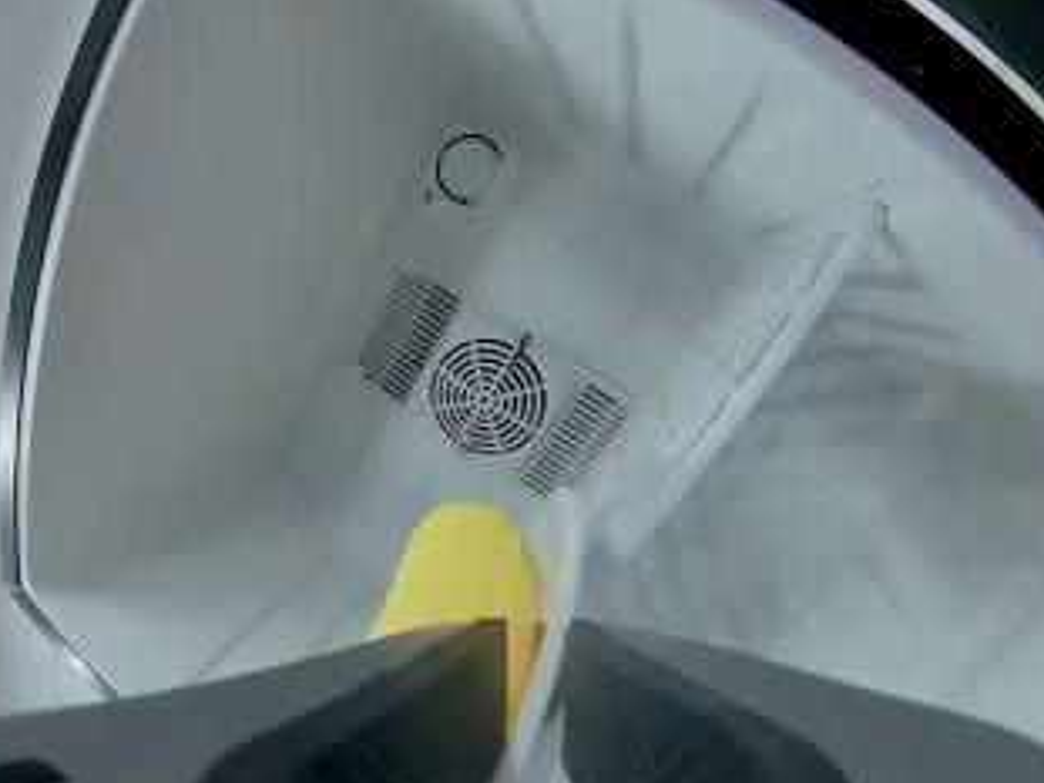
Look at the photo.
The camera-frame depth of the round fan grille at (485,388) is 33.6 cm.
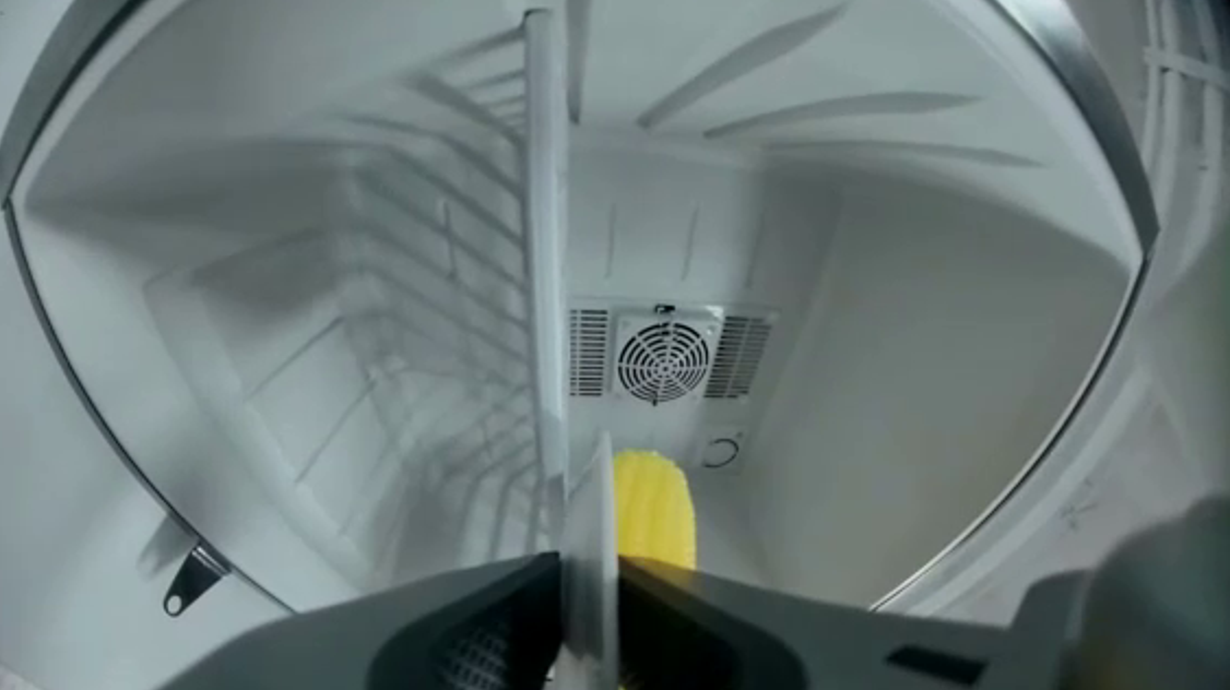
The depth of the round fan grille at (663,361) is 27.2 cm.
